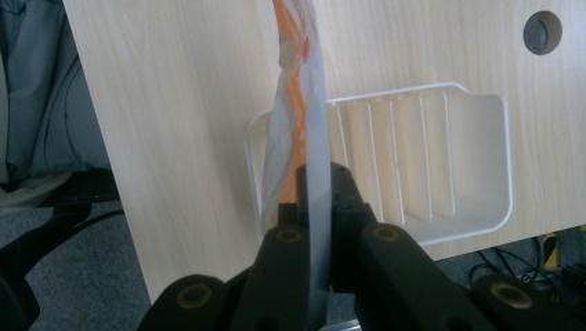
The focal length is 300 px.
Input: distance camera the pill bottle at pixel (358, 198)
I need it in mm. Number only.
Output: Can't see any pill bottle.
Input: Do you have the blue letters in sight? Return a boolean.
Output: False
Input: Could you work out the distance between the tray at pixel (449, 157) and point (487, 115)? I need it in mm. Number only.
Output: 51
